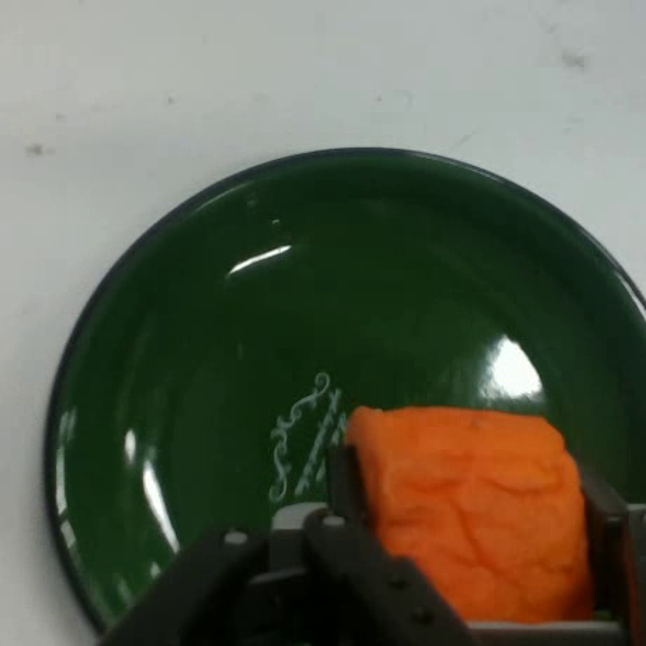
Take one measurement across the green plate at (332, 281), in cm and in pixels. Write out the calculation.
True size: about 21.7 cm
Edges: (49, 421), (644, 303)
Size in pixels = sqrt((644 - 49)^2 + (421 - 303)^2) = 607 px
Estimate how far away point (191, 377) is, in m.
0.329
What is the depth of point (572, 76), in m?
0.375
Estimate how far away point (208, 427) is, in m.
0.325
